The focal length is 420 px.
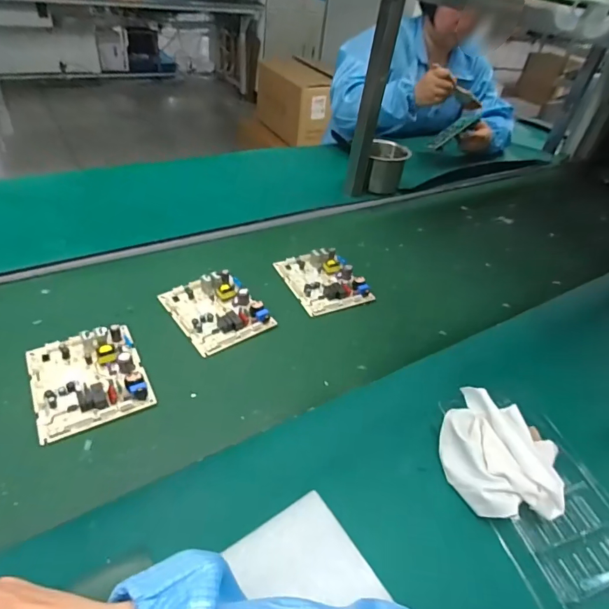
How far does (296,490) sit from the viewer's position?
437mm

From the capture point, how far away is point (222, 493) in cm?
41.7

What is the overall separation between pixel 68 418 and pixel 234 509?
0.697ft

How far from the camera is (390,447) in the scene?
468 mm

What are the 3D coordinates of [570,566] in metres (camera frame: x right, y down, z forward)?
(0.251, 0.247, 0.400)

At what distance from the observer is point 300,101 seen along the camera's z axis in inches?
85.06

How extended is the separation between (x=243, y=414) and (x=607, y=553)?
39.3 cm

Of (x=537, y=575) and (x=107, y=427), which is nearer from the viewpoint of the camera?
(x=537, y=575)

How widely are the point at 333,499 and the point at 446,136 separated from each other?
1059mm

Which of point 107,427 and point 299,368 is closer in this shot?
point 107,427

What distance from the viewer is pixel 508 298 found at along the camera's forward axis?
2.437 ft

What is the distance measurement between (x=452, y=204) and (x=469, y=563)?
83.2 cm

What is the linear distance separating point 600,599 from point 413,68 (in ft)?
4.316

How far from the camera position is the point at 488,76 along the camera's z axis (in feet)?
4.390

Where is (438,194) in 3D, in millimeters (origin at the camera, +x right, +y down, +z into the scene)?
(342, -280, 1084)

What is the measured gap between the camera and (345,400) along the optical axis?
1.604 ft

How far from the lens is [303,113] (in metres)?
2.195

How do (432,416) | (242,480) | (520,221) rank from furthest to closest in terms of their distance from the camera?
(520,221)
(432,416)
(242,480)

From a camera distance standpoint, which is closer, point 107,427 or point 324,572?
point 324,572

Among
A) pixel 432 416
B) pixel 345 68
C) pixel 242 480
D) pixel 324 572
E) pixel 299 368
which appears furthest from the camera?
pixel 345 68

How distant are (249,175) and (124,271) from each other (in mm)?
482

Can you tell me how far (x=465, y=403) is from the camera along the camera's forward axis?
1.612ft

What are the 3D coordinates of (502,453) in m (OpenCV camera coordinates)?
(0.206, 0.154, 0.441)
